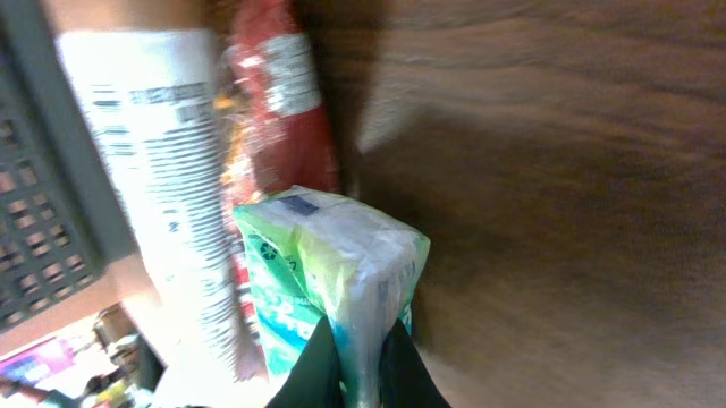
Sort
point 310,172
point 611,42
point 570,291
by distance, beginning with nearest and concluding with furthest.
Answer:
point 611,42, point 570,291, point 310,172

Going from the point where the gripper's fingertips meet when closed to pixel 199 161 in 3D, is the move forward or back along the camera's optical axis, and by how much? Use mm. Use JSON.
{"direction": "forward", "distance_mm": 24}

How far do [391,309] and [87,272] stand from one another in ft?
1.467

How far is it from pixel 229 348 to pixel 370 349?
90 millimetres

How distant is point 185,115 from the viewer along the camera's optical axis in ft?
0.371

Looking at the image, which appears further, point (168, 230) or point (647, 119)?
point (168, 230)

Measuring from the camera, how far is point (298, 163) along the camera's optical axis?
0.102m

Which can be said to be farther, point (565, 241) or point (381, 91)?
point (381, 91)

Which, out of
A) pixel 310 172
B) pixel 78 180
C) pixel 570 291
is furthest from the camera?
pixel 78 180

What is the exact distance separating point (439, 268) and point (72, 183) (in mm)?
421

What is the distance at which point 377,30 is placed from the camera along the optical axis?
3.69 inches

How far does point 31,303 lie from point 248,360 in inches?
13.97

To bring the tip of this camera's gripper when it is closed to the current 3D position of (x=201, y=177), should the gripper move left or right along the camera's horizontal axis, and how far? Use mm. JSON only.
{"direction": "left", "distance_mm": 51}

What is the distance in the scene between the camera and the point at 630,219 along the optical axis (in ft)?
0.228

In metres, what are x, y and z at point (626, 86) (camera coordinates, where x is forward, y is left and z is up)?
(0.063, -0.046, 0.020)

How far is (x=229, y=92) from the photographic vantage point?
9.9 centimetres

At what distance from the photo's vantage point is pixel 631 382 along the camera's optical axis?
81 millimetres

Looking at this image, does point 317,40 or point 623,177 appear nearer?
point 623,177

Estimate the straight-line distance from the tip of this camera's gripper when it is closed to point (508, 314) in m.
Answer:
0.040

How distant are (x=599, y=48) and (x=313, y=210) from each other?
6.8 cm

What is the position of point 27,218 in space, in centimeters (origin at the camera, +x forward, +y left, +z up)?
(35.1, 31.9, -1.5)

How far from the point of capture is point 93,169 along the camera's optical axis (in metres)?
0.393

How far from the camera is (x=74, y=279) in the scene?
0.392 metres

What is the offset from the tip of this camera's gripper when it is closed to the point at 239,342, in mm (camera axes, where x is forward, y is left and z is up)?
(53, 48, -22)

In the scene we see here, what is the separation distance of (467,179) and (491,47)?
3.1 cm

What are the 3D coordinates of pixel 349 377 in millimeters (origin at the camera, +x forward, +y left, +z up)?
(79, 2, -38)

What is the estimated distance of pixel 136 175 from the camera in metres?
0.115
